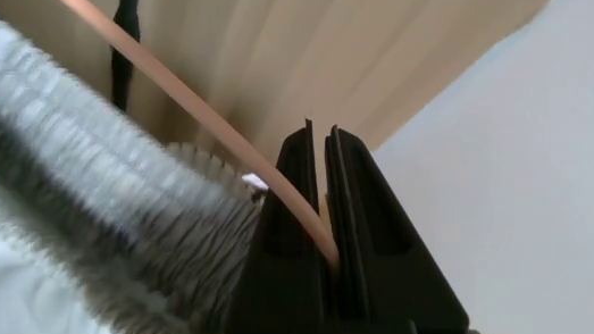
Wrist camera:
More than 2000 millimeters between the camera and pixel (575, 88)? Return a boolean. -> False
What distance separates pixel (483, 111) from the camera? [mm] Just the number. -> 914
Is the distance from the camera to pixel (537, 80) greater than the distance to pixel (229, 103)? Return a boolean. -> False
Find the distance between pixel (245, 119) and the camera. [mm] Just the number. -> 1127
Let me know the depth of pixel (583, 80). [mm] Just the number. -> 743
